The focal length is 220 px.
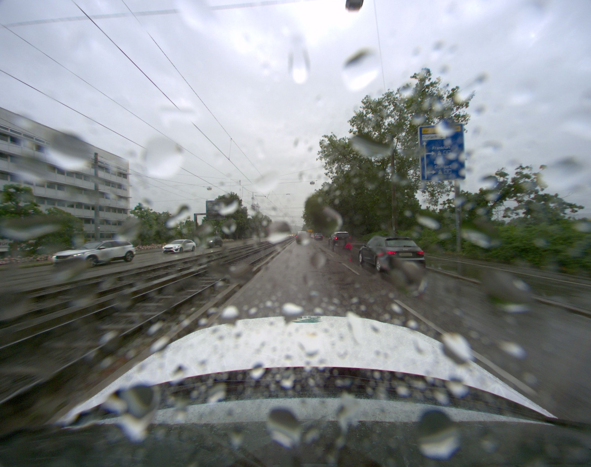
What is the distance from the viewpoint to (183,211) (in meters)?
42.8

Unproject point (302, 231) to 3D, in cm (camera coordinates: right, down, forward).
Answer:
(38, -6, 3141)

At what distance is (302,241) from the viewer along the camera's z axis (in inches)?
1227

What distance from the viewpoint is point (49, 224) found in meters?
20.8

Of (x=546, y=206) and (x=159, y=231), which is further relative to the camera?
(x=159, y=231)

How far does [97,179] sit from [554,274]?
37228 millimetres

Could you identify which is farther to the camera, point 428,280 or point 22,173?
point 22,173

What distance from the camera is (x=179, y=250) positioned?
23.1 metres

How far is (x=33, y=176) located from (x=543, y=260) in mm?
69469

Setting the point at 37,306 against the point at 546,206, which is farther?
the point at 546,206

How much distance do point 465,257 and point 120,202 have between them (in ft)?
258

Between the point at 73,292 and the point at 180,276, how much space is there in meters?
3.02

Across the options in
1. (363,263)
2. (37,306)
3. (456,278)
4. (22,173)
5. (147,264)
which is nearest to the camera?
(37,306)

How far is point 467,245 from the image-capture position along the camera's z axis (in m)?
12.3

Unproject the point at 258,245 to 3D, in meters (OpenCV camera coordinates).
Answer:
(-6.12, 1.97, 33.26)

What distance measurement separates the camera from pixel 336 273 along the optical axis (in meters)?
7.95

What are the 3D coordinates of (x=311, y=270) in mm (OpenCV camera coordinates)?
(461, 1489, 8689)

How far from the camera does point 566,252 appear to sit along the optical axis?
7.84 metres

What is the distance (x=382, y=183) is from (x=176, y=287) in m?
23.7

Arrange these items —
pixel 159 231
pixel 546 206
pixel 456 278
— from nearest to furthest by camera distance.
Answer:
pixel 456 278 < pixel 546 206 < pixel 159 231

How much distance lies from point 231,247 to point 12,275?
2004cm

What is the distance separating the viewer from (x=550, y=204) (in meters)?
18.7

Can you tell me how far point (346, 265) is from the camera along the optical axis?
392 inches
